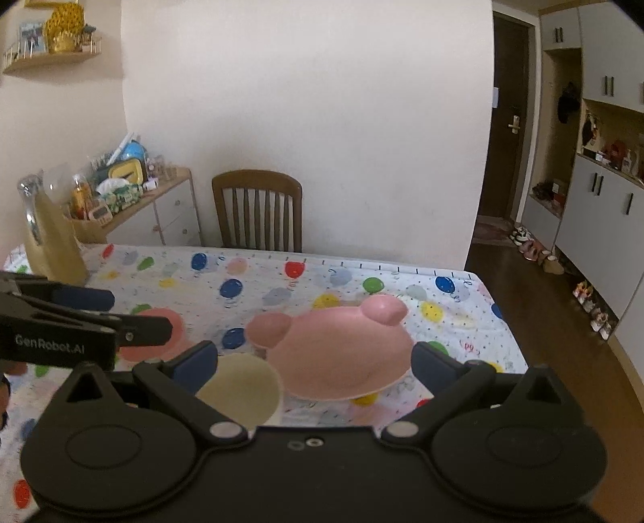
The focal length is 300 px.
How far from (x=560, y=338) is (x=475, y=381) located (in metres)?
1.946

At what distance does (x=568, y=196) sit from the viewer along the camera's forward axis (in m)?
1.707

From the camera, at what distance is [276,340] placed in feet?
1.386

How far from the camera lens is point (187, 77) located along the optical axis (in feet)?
3.331

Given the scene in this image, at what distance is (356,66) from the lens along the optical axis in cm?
94.6

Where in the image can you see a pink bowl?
[154,353]

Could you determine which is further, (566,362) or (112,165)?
(566,362)

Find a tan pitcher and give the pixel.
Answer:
[50, 241]

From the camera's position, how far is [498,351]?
1.311 ft

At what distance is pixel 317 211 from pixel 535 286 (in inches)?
67.74

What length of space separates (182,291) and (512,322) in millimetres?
1743

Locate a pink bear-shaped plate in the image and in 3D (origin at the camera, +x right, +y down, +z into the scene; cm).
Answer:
[338,354], at (3.2, 11.5, 41.6)

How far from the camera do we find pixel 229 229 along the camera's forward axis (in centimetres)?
137.2

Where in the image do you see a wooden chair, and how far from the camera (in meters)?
(257, 209), 1.292 meters

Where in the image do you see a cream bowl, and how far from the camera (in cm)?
(241, 388), 33.4 cm

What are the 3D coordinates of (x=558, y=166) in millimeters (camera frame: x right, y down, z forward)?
(2278, -1008, 1990)

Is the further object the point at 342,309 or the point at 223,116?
the point at 223,116

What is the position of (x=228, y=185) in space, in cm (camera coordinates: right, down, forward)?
(-38.2, -38.7, 123.8)

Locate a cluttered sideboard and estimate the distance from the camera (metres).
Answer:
(133,188), 0.922 metres

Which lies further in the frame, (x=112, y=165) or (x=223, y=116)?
(x=223, y=116)

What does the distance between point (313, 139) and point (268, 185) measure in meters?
0.265

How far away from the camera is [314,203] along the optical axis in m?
1.280

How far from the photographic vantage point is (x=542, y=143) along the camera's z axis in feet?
6.728
